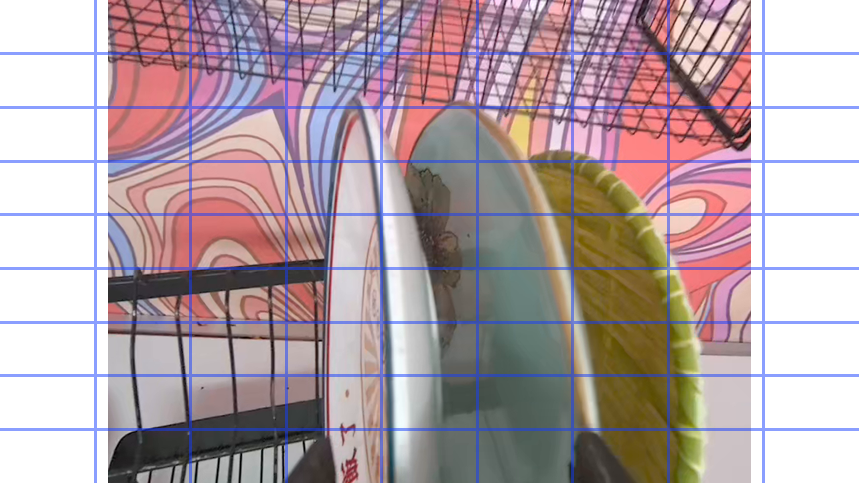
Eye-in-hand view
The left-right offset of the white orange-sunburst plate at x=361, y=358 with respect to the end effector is 3.4 cm left.
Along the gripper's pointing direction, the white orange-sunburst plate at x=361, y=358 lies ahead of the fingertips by 8.0 cm.
